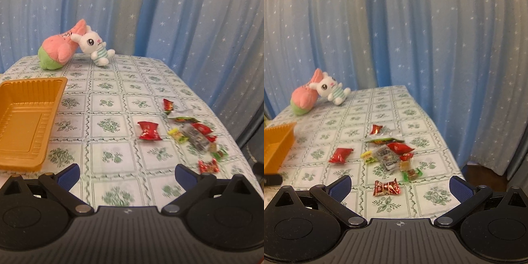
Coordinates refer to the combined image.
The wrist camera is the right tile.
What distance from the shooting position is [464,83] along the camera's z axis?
798 millimetres

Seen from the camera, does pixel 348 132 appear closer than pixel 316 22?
Yes

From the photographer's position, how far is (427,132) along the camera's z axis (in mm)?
459

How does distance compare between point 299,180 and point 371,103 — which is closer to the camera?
point 299,180

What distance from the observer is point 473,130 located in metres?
1.026

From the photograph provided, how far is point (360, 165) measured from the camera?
364 millimetres

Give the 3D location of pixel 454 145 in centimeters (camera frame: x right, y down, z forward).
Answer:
(43.9, 10.0, 108.8)

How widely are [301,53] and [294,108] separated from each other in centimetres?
54.7

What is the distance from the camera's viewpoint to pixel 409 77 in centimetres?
88.5

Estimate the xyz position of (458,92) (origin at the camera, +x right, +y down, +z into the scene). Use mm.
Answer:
(380, -244, 859)

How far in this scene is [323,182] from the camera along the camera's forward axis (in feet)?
1.051

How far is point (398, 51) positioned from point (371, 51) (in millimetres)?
156

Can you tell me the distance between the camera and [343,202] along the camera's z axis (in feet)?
0.904

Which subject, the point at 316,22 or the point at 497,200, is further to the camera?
the point at 316,22

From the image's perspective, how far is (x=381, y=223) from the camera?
5.3cm

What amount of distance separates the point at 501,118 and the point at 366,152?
1.031m

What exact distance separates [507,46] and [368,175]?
105.8cm
